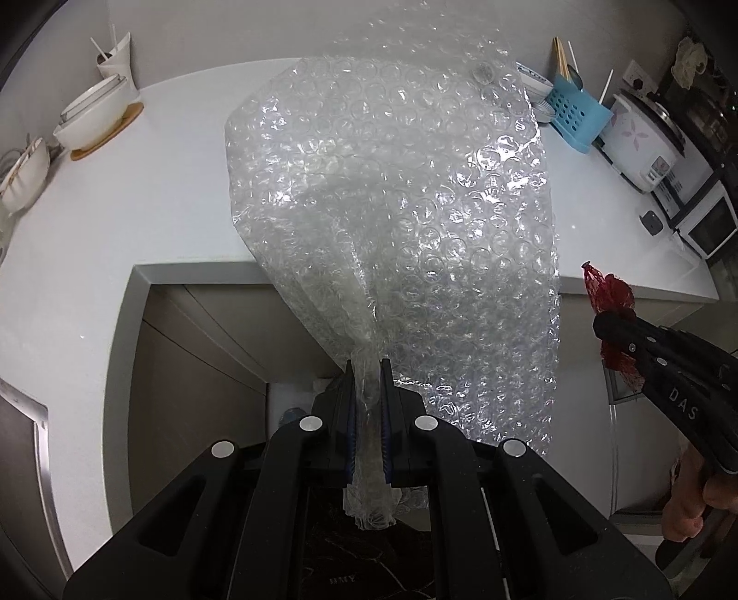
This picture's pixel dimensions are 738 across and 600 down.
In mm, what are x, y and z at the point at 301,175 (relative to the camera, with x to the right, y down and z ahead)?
(-37, -72, 147)

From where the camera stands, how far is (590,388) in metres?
1.11

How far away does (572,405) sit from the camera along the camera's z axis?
105.9 cm

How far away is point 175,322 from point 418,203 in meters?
0.30

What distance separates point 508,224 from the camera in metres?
0.14

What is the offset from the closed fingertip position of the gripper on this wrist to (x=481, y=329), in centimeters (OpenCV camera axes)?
(5.7, -2.2, 0.2)

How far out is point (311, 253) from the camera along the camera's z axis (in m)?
0.14

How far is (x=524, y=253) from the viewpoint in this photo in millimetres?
142

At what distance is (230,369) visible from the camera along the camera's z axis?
49.5 cm

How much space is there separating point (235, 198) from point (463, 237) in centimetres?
13.1

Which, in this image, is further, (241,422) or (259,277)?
(241,422)

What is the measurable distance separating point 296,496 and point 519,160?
204 mm

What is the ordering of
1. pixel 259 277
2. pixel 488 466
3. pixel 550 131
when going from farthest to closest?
1. pixel 550 131
2. pixel 259 277
3. pixel 488 466

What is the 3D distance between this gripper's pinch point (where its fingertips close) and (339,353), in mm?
17

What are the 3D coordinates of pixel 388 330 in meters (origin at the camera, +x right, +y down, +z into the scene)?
(0.011, 0.013, 0.133)

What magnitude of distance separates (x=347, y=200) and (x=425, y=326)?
7.7 cm

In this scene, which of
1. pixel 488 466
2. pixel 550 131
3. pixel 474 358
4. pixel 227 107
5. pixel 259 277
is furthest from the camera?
pixel 550 131

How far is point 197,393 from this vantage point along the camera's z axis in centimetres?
34.1

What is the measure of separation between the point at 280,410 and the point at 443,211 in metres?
0.92

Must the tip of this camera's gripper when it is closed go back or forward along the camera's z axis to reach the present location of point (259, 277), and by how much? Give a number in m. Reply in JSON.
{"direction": "forward", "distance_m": 0.086}

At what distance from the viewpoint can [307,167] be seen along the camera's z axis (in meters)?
0.15

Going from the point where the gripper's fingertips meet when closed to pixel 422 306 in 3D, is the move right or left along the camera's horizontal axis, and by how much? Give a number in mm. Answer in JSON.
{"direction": "right", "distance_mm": 27}

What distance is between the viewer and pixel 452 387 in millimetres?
128

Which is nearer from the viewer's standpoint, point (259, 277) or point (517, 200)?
point (517, 200)

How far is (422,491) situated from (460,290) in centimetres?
10.2

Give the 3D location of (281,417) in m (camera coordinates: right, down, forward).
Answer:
(-0.289, 0.388, 0.885)
